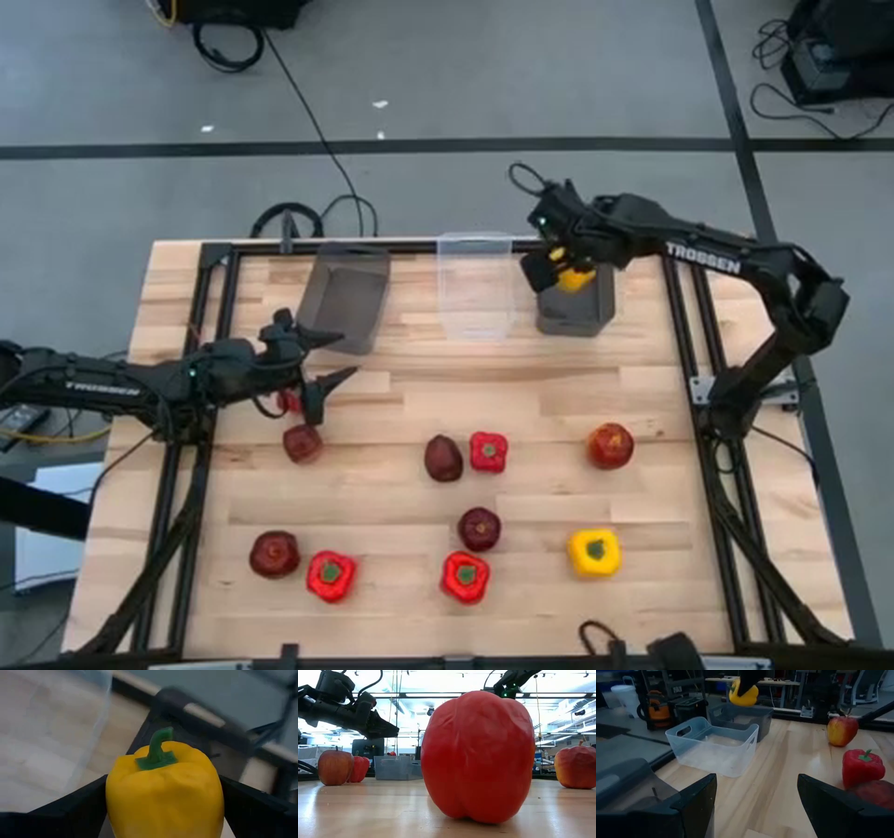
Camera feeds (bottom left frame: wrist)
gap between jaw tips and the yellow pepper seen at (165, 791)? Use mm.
I estimate 36 millimetres.
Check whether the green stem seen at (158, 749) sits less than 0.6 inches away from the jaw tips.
Nope
